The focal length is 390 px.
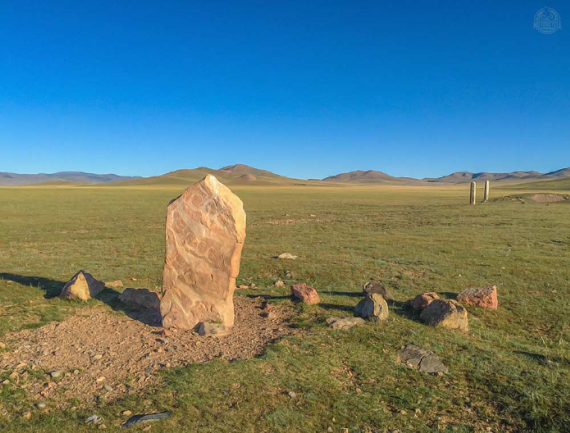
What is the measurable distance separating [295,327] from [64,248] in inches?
549

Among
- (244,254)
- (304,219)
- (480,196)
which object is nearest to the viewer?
(244,254)

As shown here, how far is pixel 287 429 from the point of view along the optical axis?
16.2ft

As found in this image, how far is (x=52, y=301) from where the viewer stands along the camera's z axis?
9.42 metres

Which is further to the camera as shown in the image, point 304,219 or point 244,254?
point 304,219

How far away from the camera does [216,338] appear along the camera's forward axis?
305 inches

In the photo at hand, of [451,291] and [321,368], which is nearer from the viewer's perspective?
[321,368]

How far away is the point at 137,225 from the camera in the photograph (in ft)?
87.4

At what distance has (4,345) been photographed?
22.9 feet

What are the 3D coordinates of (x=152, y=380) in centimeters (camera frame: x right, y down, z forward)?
(-206, 255, 610)

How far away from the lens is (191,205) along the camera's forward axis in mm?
8422

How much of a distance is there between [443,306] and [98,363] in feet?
22.3

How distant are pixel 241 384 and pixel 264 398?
495mm

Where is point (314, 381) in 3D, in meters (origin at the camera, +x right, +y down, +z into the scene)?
(0.45, 2.56, 6.06)

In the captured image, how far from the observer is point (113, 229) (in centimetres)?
2431

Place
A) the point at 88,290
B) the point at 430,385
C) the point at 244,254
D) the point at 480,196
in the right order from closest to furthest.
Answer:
the point at 430,385
the point at 88,290
the point at 244,254
the point at 480,196

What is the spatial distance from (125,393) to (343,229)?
20248mm

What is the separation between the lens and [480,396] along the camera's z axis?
18.8 feet

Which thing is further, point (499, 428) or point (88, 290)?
point (88, 290)

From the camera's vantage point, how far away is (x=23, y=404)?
5449 millimetres

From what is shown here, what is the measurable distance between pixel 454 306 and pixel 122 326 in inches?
276

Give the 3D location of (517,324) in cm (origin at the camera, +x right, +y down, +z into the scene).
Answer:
(523, 243, 881)

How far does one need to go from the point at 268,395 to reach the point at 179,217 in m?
4.35
